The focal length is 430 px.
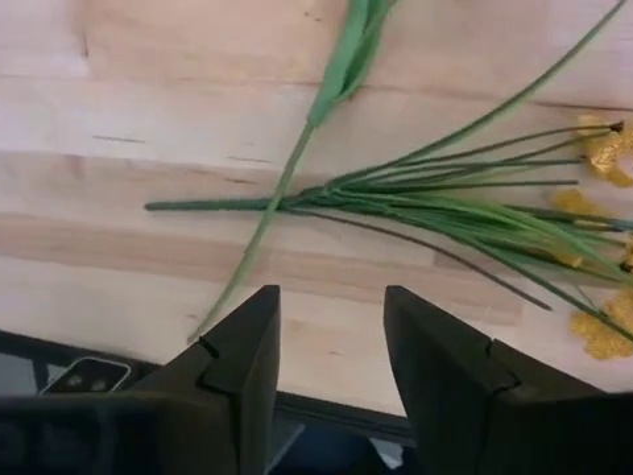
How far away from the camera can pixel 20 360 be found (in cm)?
32.6

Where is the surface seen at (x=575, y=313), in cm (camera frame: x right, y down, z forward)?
(12.9, 3.8, 21.7)

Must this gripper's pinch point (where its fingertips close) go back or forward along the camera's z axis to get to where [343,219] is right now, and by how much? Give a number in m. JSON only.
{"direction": "forward", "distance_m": 0.123}

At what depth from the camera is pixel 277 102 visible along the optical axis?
0.727 ft

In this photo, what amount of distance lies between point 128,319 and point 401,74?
23.1cm

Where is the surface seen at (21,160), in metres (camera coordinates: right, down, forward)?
(-0.192, -0.050, 0.270)

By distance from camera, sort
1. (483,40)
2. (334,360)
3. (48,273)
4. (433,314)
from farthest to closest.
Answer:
(48,273) > (334,360) > (483,40) > (433,314)

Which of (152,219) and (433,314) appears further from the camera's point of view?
(152,219)

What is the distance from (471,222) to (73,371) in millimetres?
267

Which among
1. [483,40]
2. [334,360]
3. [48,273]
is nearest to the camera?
[483,40]

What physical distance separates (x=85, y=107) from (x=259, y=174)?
0.115 meters

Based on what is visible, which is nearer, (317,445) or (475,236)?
(475,236)

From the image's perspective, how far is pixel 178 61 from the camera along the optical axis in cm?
22.7

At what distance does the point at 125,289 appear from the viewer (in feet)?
0.922

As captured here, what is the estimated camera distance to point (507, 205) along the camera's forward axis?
20.9cm

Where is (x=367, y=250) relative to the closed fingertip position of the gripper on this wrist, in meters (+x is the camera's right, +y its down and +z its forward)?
(0.021, -0.011, 0.125)

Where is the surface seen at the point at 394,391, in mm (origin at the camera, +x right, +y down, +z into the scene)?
(46, 91, 256)

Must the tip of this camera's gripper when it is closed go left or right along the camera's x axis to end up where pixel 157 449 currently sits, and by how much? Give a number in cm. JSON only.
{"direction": "left", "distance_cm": 2.0}

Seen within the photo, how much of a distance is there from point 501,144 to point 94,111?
0.737 feet

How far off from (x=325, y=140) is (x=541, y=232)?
0.113 meters

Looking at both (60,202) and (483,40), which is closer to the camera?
(483,40)

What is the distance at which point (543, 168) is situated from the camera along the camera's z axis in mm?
201

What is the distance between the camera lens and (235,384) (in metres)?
0.062

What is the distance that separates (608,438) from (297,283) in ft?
0.699

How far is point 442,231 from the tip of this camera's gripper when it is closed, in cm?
12.4

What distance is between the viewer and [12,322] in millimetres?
317

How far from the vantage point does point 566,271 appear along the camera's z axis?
209 millimetres
